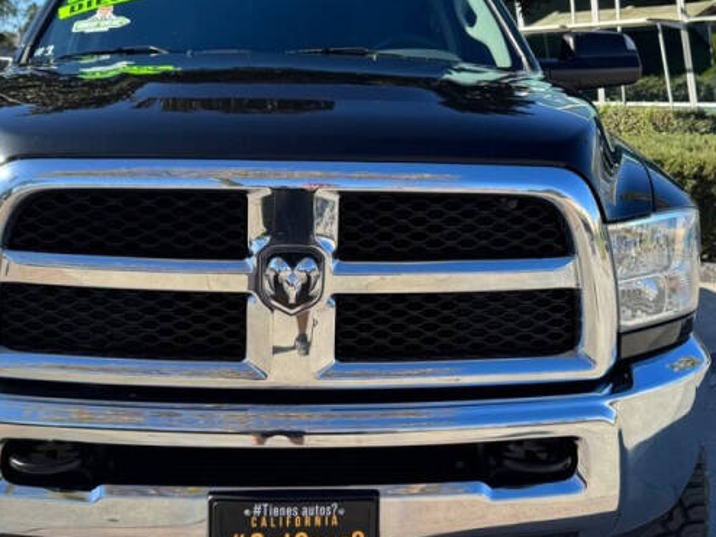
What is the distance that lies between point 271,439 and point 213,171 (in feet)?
1.72

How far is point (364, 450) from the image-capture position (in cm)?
193

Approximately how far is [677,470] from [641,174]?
0.67 m

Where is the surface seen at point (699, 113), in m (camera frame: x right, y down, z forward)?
(6.41, -2.92, 18.82)

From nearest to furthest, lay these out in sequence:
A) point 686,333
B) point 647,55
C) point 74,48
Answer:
point 686,333 → point 74,48 → point 647,55

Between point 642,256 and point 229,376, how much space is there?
927mm

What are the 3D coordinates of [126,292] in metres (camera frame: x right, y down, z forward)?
(-0.47, 0.05, 1.94)

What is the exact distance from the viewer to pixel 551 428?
195 centimetres

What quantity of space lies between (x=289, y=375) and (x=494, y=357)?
43 centimetres

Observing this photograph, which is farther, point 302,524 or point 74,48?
point 74,48

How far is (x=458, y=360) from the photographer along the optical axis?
2.01 meters

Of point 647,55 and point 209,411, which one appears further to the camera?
point 647,55

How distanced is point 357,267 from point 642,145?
7.51 m

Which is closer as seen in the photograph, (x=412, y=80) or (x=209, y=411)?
(x=209, y=411)

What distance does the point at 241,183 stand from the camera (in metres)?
1.85

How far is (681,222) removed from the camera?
7.32 feet

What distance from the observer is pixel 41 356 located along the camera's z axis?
1890 millimetres

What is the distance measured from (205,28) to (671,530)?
6.52 feet

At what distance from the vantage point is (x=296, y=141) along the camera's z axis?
1913 millimetres

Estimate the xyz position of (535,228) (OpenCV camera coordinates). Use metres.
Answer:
(0.36, -0.08, 2.03)

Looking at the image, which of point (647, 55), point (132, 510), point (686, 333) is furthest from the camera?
point (647, 55)

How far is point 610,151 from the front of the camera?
2306 millimetres

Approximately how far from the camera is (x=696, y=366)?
2.21m
